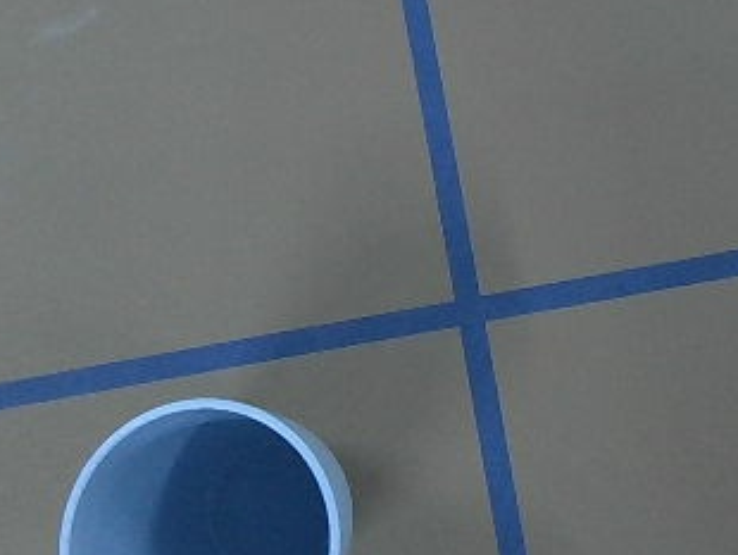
What is the Euclidean distance between the point at 227,363 and the point at 448,63, in centimetres? Answer: 12.8 cm
From where this photo was taken, how far away is the point at 548,237, in centimetres? Answer: 37.3 cm
If I'm looking through this camera, how far away is the point at 448,63, in centimetres? Answer: 38.3 cm
